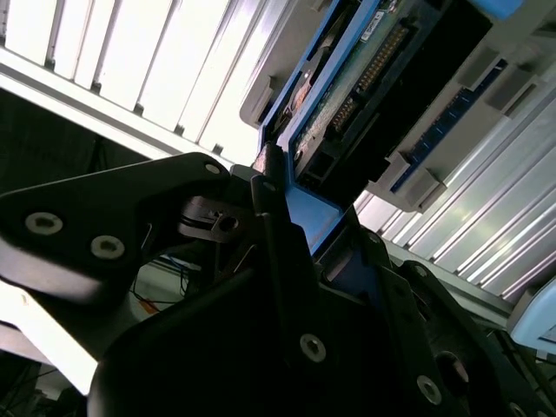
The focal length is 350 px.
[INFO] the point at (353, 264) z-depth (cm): 11.6
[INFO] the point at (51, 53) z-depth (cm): 28.9
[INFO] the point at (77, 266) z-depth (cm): 6.5
